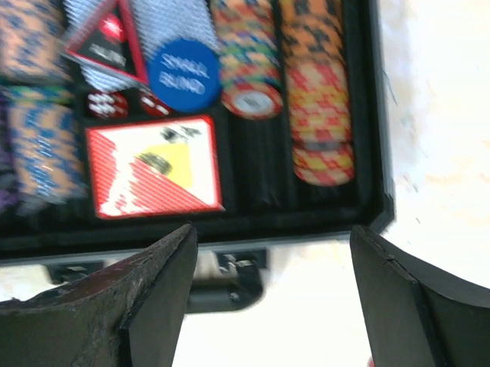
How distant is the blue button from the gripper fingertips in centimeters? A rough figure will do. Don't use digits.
Fourteen centimetres.
